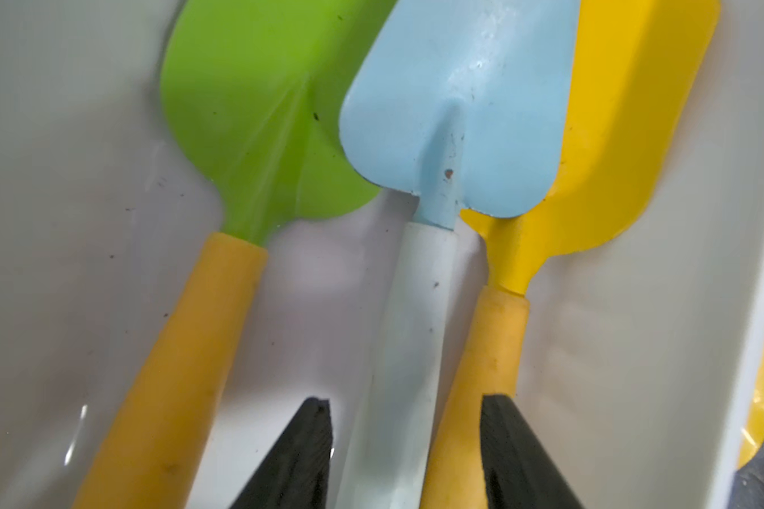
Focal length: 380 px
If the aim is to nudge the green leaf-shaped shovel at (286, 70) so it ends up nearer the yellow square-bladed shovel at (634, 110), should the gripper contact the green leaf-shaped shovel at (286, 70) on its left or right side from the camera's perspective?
Left
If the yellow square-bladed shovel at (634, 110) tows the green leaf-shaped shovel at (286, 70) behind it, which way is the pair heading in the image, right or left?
Right
